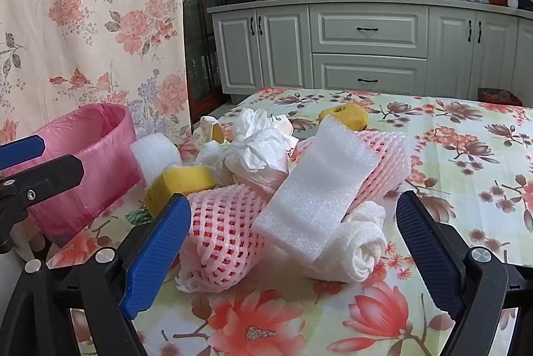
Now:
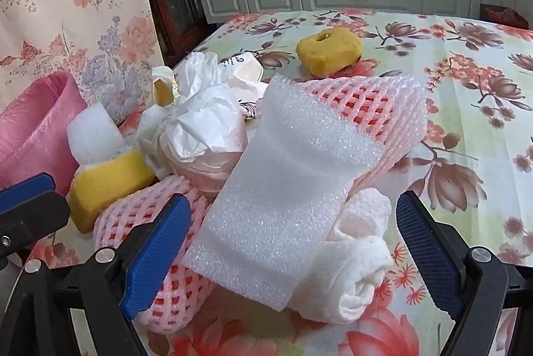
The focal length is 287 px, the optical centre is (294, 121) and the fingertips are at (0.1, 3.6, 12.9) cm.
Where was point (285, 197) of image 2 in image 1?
[323, 186]
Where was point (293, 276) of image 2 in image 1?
[325, 233]
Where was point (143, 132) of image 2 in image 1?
[204, 159]
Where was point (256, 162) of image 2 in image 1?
[308, 166]
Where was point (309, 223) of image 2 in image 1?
[337, 202]
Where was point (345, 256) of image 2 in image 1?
[356, 228]
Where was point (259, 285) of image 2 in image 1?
[303, 239]
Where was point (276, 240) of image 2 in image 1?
[316, 210]
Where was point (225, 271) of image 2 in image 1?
[283, 229]
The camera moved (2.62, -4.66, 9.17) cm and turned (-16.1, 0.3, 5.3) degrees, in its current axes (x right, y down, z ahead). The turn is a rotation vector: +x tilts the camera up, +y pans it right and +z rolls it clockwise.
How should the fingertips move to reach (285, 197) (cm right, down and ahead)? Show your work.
Match in image 1: (323, 186)
Lens distortion: small
With the camera's turn undone = (323, 186) rotated by (16.1, -0.3, -5.3) degrees = (323, 102)
Shift in y = 102 - 197 = -95 px
Pixels from centre = 102 - 121 = -19 px
Depth = (focal length · move down - pixels from centre · move ahead) / shift = (287 · (-4.66) - (-19) · 9.17) / (-95) = (-1337.42 - (-174.23)) / (-95) = -1163.19 / (-95) = 12.2 cm
Right of the camera = (x - centre x) · depth / focal length = (285 - 294) · 12.2 / 287 = -0.4 cm
Down from the camera = (y - centre y) · depth / focal length = (197 - 121) · 12.2 / 287 = 3.2 cm
From the fingertips = (right, down, depth) - fingertips = (-0.4, 3.2, 12.2) - (0.1, 3.6, 12.9) = (-0.5, -0.4, -0.7) cm
Between the fingers? yes
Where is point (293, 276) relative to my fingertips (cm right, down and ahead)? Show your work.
Match in image 1: (325, 233)
Lens distortion: noticeable, but triangulation still works here
With the camera's turn undone = (325, 233) rotated by (16.1, -0.3, -5.3) degrees = (328, 144)
Shift in y = 144 - 276 = -132 px
Pixels from centre = 144 - 121 = 23 px
Depth = (focal length · move down - pixels from centre · move ahead) / shift = (287 · (-4.66) - 23 · 9.17) / (-132) = (-1337.42 - 210.91) / (-132) = -1548.33 / (-132) = 11.7 cm
Right of the camera ≈ -0.1 cm
Down from the camera ≈ 7.1 cm
From the fingertips = (right, down, depth) - fingertips = (-0.1, 7.1, 11.7) - (0.1, 3.6, 12.9) = (-0.2, 3.5, -1.2) cm
Between the fingers? no
